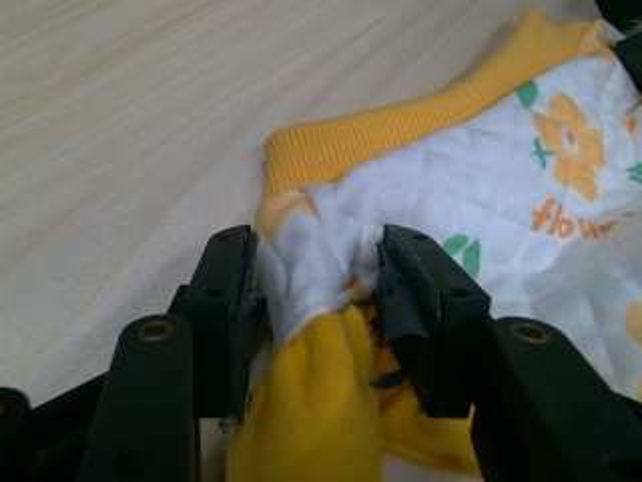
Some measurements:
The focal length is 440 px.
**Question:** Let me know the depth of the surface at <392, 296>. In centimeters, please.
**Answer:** 8.1 cm.

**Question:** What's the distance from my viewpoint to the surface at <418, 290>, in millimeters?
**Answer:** 78 mm.

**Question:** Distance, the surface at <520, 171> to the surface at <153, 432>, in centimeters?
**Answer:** 9.7 cm.

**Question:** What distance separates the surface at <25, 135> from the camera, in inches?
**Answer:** 4.6 in.

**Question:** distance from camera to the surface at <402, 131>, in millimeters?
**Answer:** 114 mm.

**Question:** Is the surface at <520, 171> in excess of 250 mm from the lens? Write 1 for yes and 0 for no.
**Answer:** 0

